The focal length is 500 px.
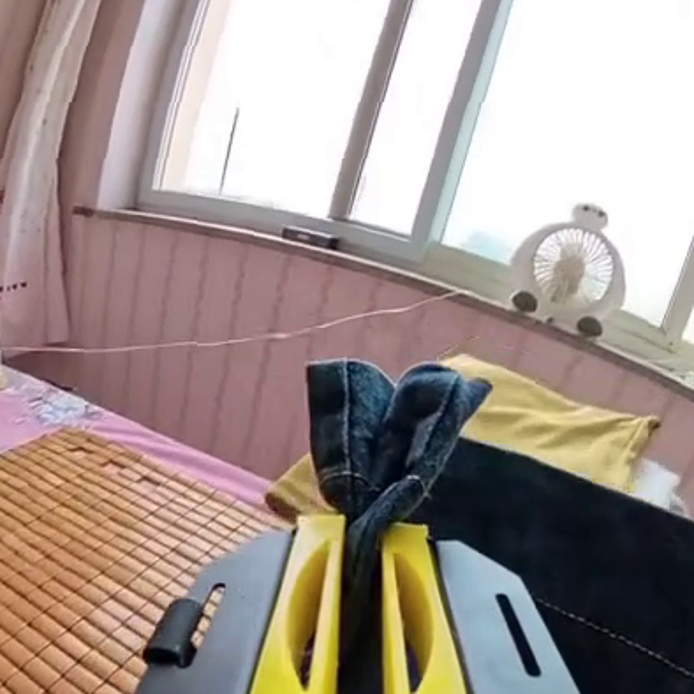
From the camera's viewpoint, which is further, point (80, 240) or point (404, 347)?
point (80, 240)

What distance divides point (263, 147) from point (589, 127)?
99.0 cm

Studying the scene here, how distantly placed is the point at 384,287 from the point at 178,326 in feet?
2.48

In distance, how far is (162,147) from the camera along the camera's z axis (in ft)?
5.71

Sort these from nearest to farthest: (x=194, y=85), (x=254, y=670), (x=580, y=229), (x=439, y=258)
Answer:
(x=254, y=670), (x=580, y=229), (x=439, y=258), (x=194, y=85)

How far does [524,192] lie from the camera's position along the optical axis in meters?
1.33

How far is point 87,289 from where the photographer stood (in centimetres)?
181.5

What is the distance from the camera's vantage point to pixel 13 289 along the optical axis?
1610mm

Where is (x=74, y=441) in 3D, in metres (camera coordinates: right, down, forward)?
(-0.520, 0.148, 0.861)

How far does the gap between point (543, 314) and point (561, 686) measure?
46.78 inches

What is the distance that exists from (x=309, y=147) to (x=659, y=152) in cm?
100.9

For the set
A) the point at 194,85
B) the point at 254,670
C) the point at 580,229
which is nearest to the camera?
the point at 254,670

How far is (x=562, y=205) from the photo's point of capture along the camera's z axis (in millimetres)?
1283

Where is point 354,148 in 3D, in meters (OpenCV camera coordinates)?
(0.019, -0.602, 1.492)

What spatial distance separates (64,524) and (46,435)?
290 mm

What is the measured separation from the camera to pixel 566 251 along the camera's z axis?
1144mm

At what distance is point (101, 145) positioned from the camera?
162.7 cm

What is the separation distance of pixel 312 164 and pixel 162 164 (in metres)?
0.59

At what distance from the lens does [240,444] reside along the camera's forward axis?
5.413ft

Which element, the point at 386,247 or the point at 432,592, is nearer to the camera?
the point at 432,592

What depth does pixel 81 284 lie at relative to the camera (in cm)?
181.7

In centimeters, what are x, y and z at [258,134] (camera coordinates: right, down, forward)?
(-29.4, -72.8, 165.3)
